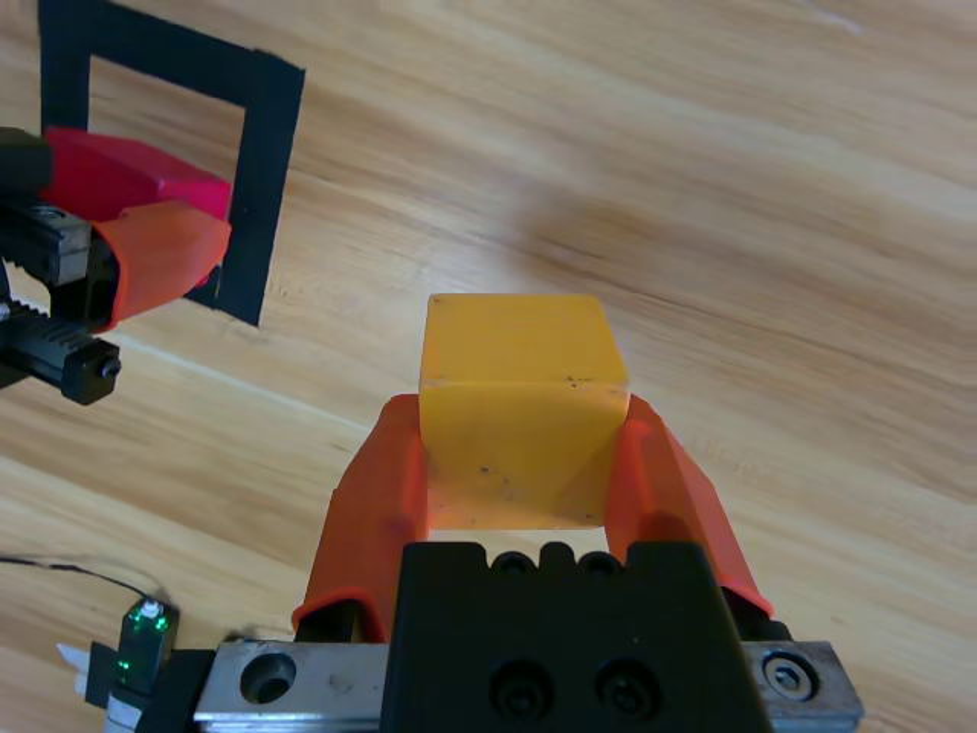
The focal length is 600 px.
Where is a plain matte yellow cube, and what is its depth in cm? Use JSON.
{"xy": [524, 374], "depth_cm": 11.9}
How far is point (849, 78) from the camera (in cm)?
18.7
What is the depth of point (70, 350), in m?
0.144
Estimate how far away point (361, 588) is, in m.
0.090
